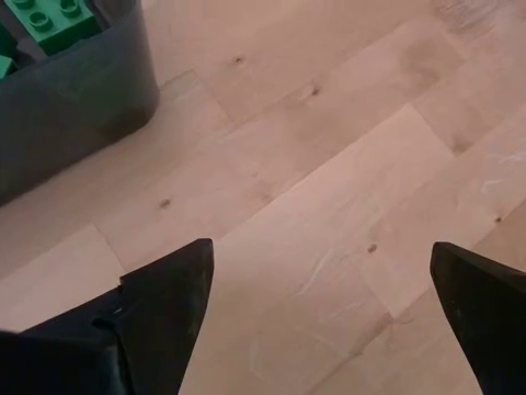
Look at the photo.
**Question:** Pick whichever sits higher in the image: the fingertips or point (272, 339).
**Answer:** In the image, the fingertips appear higher than point (272, 339).

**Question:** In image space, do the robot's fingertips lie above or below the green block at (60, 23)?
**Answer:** In the shot, the robot's fingertips are below the green block at (60, 23).

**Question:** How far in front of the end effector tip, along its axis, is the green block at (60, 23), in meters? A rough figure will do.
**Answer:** Estimated 0.11 meters.

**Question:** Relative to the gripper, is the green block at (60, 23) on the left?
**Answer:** Yes.

